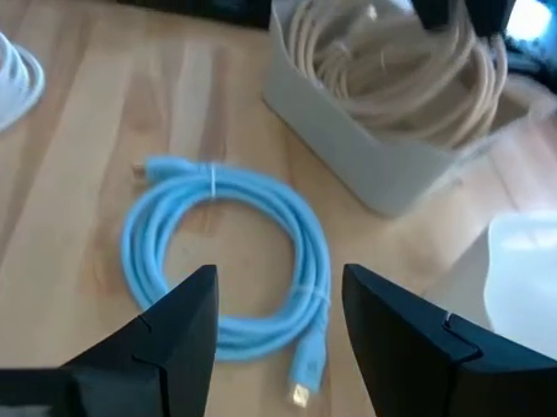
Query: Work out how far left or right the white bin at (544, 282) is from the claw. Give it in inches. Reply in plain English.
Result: Should be 8.2in right.
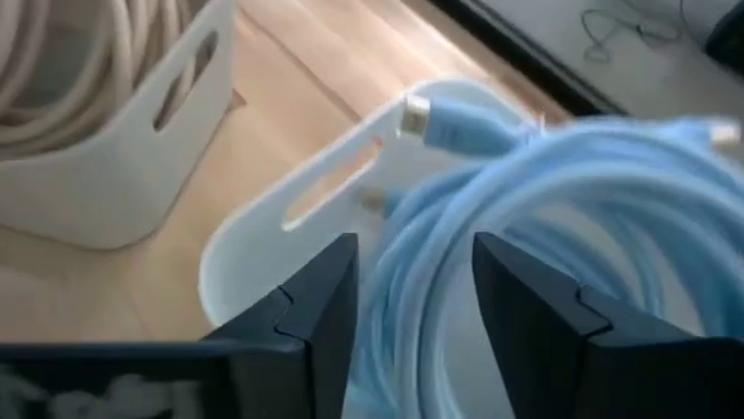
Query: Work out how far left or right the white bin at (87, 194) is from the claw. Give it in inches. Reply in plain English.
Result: Should be 4.8in left.
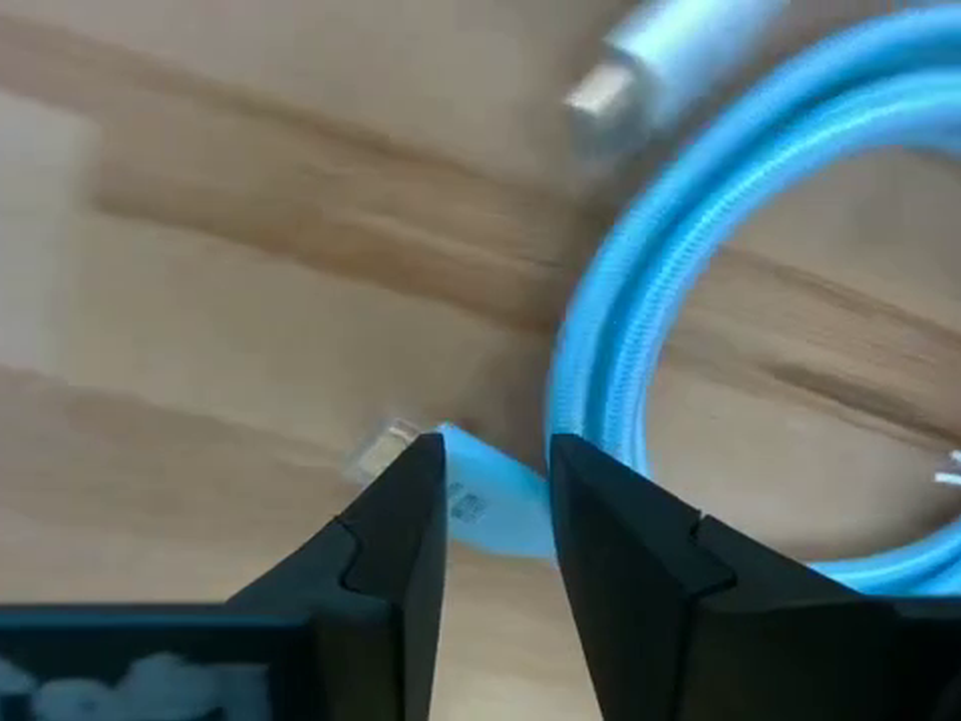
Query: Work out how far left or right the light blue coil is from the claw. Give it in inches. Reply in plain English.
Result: Should be 2.9in right.
